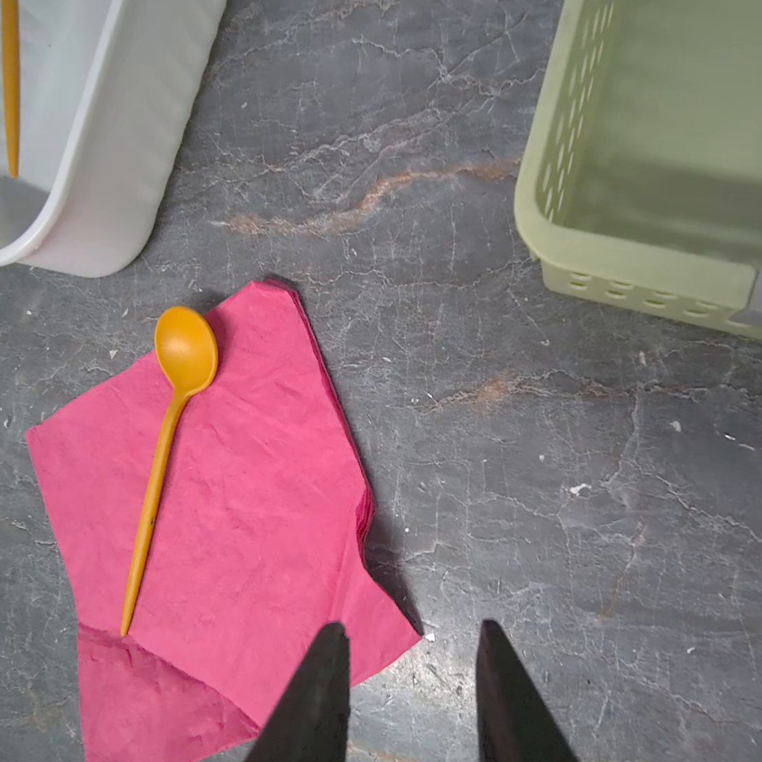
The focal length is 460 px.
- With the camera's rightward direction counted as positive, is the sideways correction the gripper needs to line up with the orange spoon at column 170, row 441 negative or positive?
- Negative
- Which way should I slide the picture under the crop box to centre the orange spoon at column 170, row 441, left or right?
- Right
